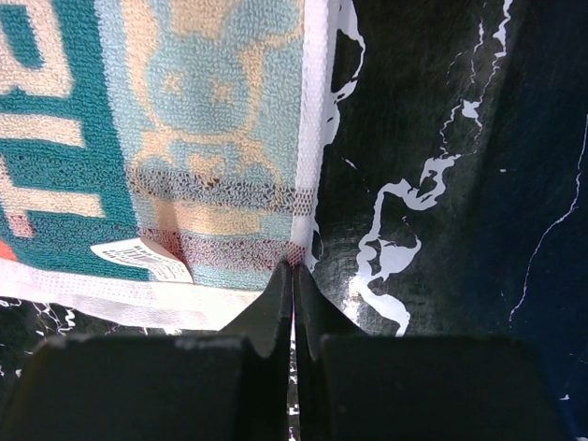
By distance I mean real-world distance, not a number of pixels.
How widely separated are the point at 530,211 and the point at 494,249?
0.019 metres

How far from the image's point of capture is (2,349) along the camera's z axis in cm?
22.5

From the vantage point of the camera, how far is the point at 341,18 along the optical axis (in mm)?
102

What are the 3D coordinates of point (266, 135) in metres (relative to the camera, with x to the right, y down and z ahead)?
(-0.009, -0.027, 0.117)

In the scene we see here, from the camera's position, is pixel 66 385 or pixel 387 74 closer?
pixel 66 385

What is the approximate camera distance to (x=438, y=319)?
0.157 metres

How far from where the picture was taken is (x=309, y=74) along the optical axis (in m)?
0.106

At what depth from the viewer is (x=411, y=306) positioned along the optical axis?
155mm

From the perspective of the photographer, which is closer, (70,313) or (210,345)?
(210,345)

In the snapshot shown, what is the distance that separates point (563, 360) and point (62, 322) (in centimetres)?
25.1

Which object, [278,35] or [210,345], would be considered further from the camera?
[278,35]

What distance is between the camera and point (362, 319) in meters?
0.164

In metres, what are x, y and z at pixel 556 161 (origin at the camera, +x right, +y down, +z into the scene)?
(0.083, -0.019, 0.113)

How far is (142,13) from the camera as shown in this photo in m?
0.101

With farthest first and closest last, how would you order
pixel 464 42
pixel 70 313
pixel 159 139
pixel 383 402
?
pixel 70 313, pixel 159 139, pixel 464 42, pixel 383 402

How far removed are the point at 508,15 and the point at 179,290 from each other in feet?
0.493

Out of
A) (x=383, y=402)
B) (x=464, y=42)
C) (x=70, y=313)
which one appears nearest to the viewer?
(x=383, y=402)

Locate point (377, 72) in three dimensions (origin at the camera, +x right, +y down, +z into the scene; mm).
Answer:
(25, -44, 108)

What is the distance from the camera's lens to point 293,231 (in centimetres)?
13.6

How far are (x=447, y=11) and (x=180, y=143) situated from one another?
3.44 inches

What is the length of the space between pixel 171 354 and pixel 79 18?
11.0 cm

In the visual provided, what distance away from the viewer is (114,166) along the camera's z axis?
0.420 feet

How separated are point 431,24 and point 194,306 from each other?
140 mm
